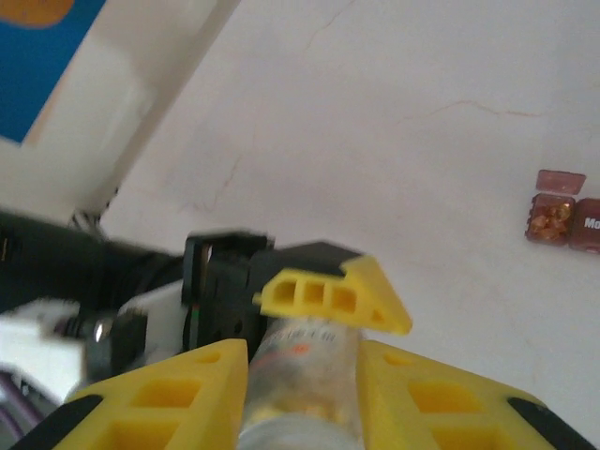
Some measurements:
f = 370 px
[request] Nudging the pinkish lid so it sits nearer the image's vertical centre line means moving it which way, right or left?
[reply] Left.
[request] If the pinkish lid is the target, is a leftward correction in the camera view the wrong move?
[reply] Yes.
